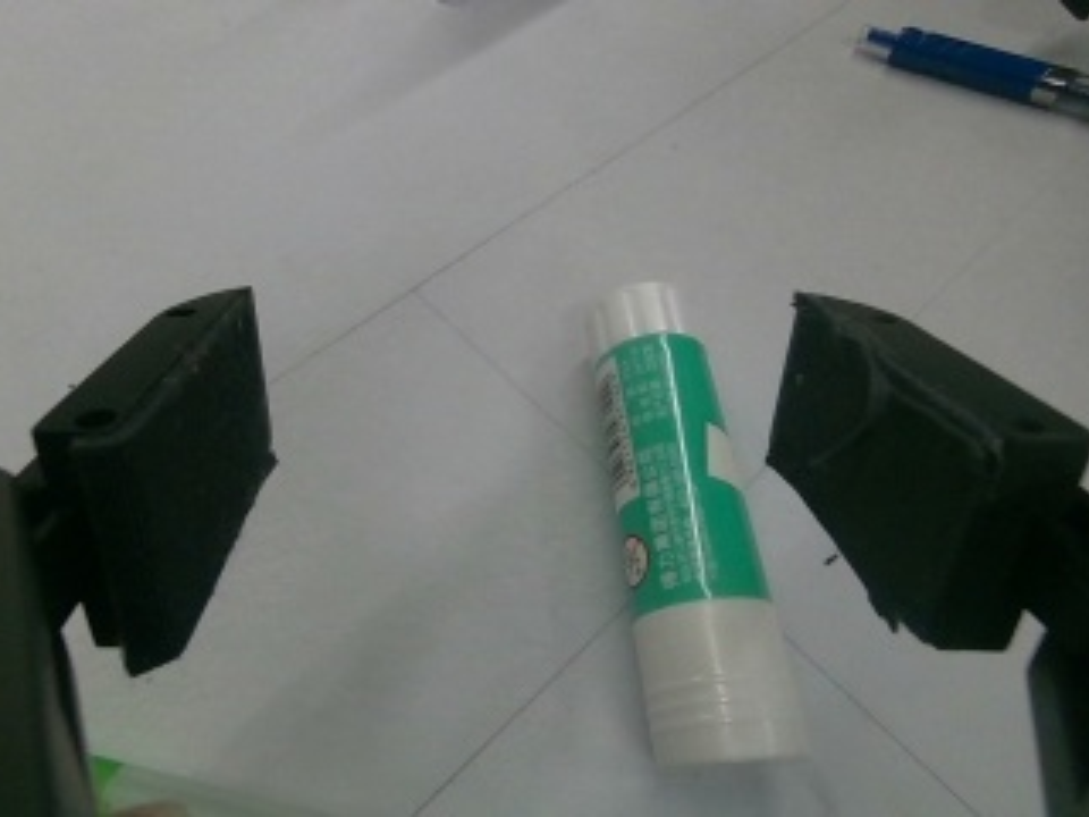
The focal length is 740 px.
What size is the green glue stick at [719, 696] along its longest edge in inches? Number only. 3.7
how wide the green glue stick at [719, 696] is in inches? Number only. 0.9
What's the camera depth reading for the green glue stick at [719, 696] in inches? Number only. 4.7
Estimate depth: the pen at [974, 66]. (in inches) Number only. 9.1
